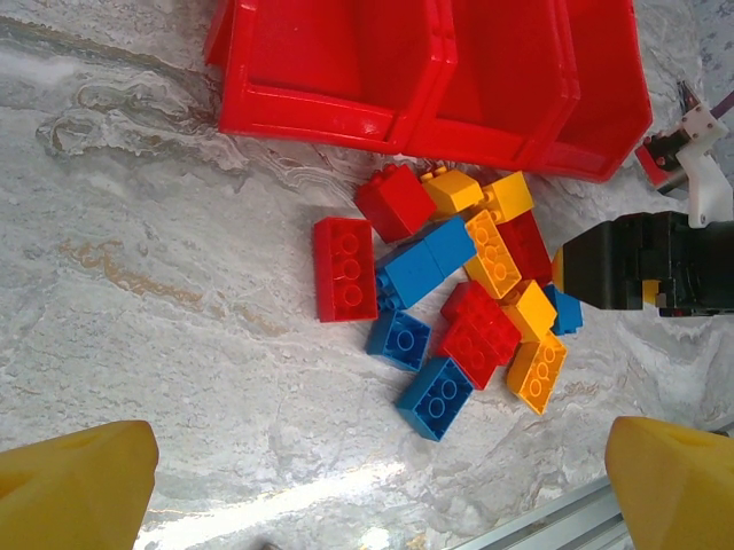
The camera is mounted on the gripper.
the surface at 211,397 or the surface at 125,503 in front: The surface at 125,503
depth of the tray near 333,109: 261 millimeters
the surface at 335,460/the surface at 84,85 farther from lens: The surface at 335,460
measured depth of the surface at 407,300: 288 millimeters
depth reading for the surface at 68,140: 227 millimeters
the surface at 192,260 camera range: 251 millimeters
the tray near 333,109 → the surface at 68,140 length: 139 millimeters
